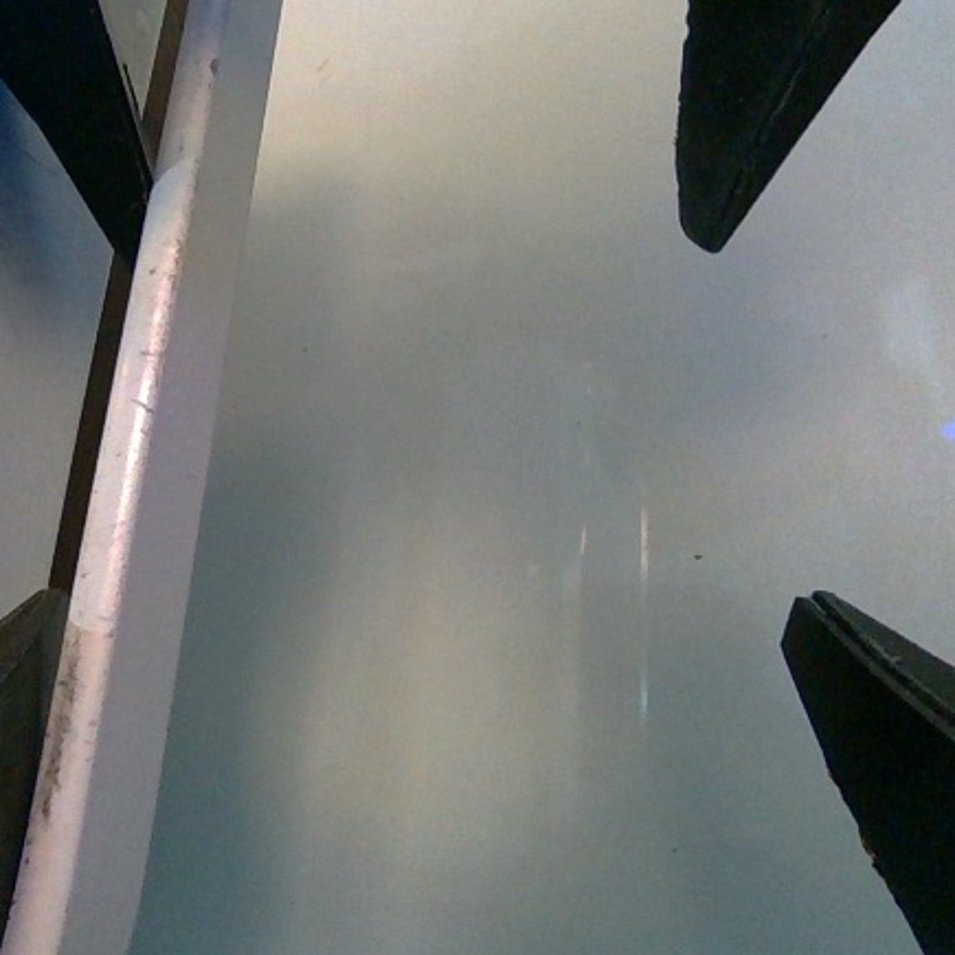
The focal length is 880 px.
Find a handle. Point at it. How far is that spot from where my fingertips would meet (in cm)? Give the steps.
Where the fingertips would meet: at (425, 624), depth ~ 10.2 cm
Handle: at (159, 431), depth ~ 9.6 cm
Forward = object depth - fingertip depth = 9.6 - 10.2 = -0.6 cm
Right of the fingertips ~ -3.0 cm
Down from the fingertips ~ -2.2 cm
Total distance = sqrt(forward**2 + right**2 + down**2) = sqrt((-0.6)**2 + (-3.0)**2 + (-2.2)**2) = 3.8 cm
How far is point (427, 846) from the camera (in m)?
0.23
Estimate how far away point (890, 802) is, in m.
0.09
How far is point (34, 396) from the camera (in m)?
0.11
